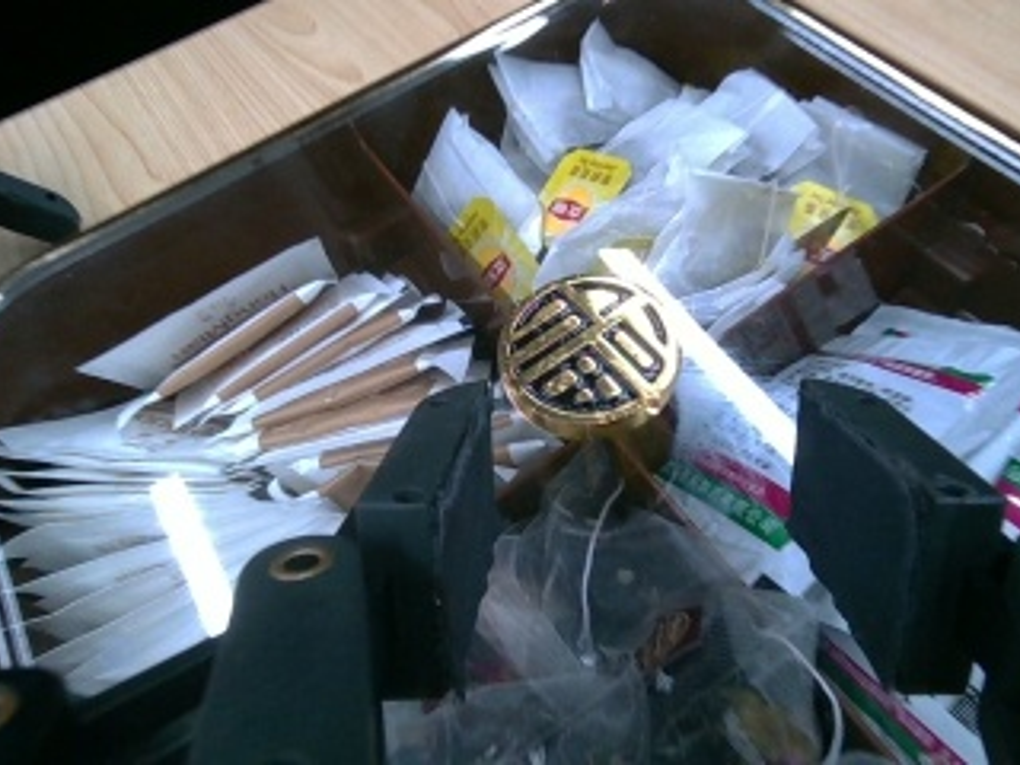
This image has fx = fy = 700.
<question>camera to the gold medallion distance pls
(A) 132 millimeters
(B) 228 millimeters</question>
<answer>(A) 132 millimeters</answer>
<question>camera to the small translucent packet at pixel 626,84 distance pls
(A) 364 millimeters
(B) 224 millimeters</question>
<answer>(B) 224 millimeters</answer>
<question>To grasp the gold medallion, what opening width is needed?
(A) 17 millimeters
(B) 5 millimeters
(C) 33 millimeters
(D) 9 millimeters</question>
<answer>(C) 33 millimeters</answer>
